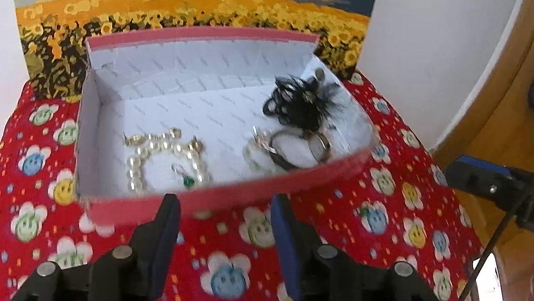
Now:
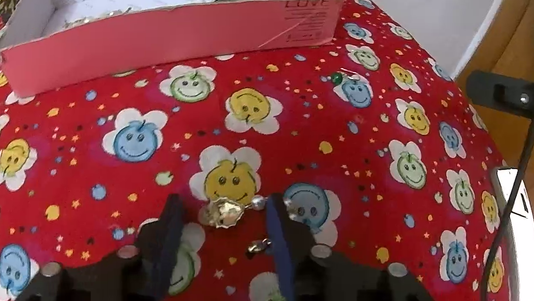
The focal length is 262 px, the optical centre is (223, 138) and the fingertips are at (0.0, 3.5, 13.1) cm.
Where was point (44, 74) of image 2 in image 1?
[127, 216]
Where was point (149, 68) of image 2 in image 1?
[226, 212]
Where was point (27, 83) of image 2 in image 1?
[105, 218]
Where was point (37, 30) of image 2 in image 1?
[91, 139]
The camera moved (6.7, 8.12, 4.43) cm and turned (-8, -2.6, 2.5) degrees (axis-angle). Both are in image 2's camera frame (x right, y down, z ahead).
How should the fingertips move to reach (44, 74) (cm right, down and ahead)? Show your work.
Same point in image 1: (127, 216)
Lens distortion: too large to triangulate
Depth ≈ 15.1 cm
Right of the camera ≈ -12.7 cm
Down from the camera ≈ -4.5 cm
From the fingertips = (right, down, depth) - fingertips = (-12.7, -4.5, 15.1) - (0.0, 3.5, 13.1) = (-12.7, -8.0, 2.0) cm
Between the fingers? no
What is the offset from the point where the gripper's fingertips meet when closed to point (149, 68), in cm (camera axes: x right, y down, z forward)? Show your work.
Same point in image 1: (226, 212)
Lens distortion: small
With the camera's turn undone = (226, 212) rotated by (8, 2.6, -2.5) degrees = (240, 173)
Disparity in y = 173 - 68 = 105 px
Pixels from centre = 173 - 138 = 35 px
Depth = (focal length * move down - pixels from centre * move ahead) / disparity = (262 * 8.12 - 35 * 4.43) / 105 = (2127.44 - 155.05) / 105 = 1972.39 / 105 = 18.8 cm
Right of the camera ≈ -5.6 cm
Down from the camera ≈ -5.2 cm
From the fingertips = (right, down, depth) - fingertips = (-5.6, -5.2, 18.8) - (0.0, 3.5, 13.1) = (-5.6, -8.7, 5.7) cm
Between the fingers? no
